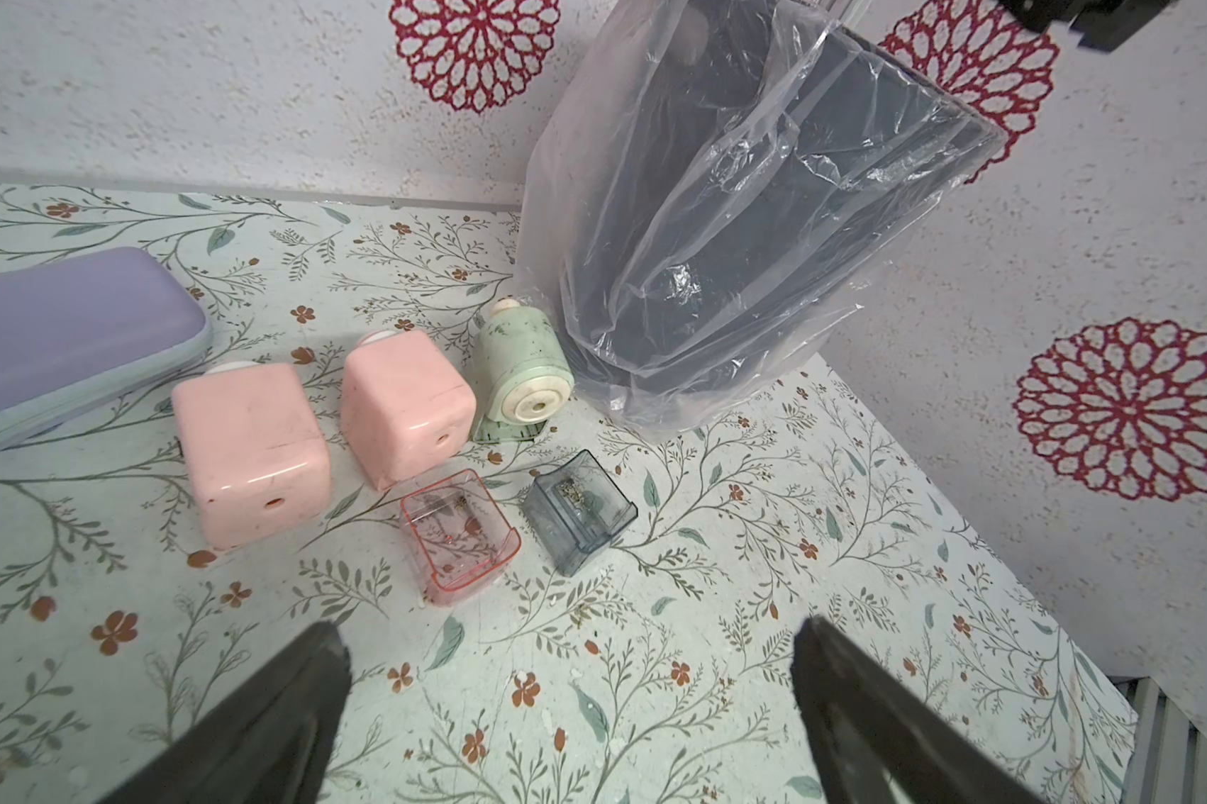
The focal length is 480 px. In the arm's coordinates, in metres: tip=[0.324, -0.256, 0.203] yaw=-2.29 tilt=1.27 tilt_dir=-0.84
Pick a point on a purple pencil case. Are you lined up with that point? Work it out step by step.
Purple pencil case: pixel (45, 337)
Where the gripper would land if lowered vertically: (431, 775)
Error right in the picture ≈ -0.233 m
Error up in the picture ≈ 0.149 m
Picture right, in the arm's axes = (cos(yaw), sin(yaw)) = (cos(-2.29), sin(-2.29)) = (-0.659, -0.752)
Picture up, in the arm's axes = (-sin(yaw), cos(yaw)) = (0.752, -0.659)
Move = error right × picture right + error up × picture up = -0.233 × (-0.659, -0.752) + 0.149 × (0.752, -0.659) = (0.266, 0.077) m
Goal = tip + move = (0.324, -0.256) + (0.266, 0.077) = (0.590, -0.179) m
Length of the move = √(0.266² + 0.077²) = 0.277 m
Lined up (within 0.02 m)? 0.277 ≥ 0.02, so no
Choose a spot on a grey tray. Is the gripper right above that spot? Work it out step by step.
Grey tray: pixel (581, 508)
Where the gripper would land if lowered vertically: (431, 775)
Error right in the picture ≈ 0.069 m
Error up in the picture ≈ 0.136 m
Picture right, in the arm's axes = (cos(yaw), sin(yaw)) = (cos(-2.29), sin(-2.29)) = (-0.659, -0.752)
Picture up, in the arm's axes = (-sin(yaw), cos(yaw)) = (0.752, -0.659)
Move = error right × picture right + error up × picture up = 0.069 × (-0.659, -0.752) + 0.136 × (0.752, -0.659) = (0.057, -0.142) m
Goal = tip + move = (0.324, -0.256) + (0.057, -0.142) = (0.381, -0.398) m
Length of the move = √(0.057² + (-0.142)²) = 0.153 m
Lined up (within 0.02 m)? 0.153 ≥ 0.02, so no
